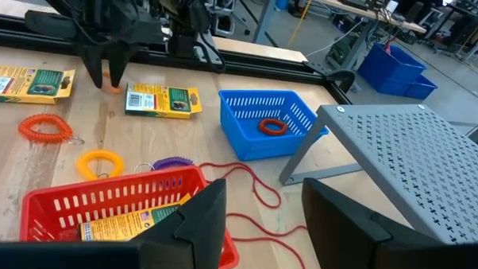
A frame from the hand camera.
After mirroring the image left-to-right, is the red basket at column 59, row 207 on the right or left side? Answer: Right
If the camera were level and pointing due south, would the yellow packet at column 116, row 228 be toward the west or east? Answer: East
If I rotate the picture 270 degrees clockwise, is the gripper above or below the yellow packet at column 116, row 228? Answer: Above
For someone being photographed and looking back at this camera, is the red basket at column 59, row 207 on their left or right? Answer: Right
